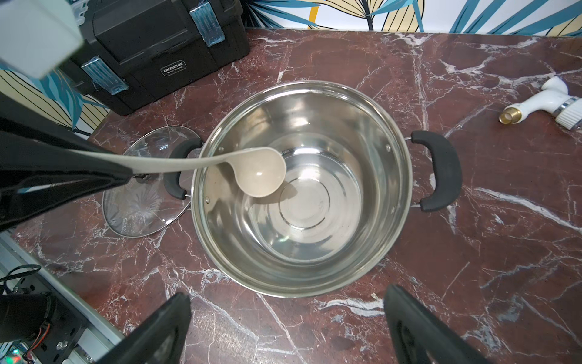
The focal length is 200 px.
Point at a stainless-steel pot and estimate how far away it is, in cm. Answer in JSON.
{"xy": [298, 241], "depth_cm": 32.3}
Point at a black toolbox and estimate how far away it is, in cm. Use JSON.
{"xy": [144, 37], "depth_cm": 43.1}
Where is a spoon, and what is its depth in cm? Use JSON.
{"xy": [257, 164], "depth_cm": 32.8}
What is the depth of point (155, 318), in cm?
7.5
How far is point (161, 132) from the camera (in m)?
0.497
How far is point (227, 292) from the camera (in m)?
0.317
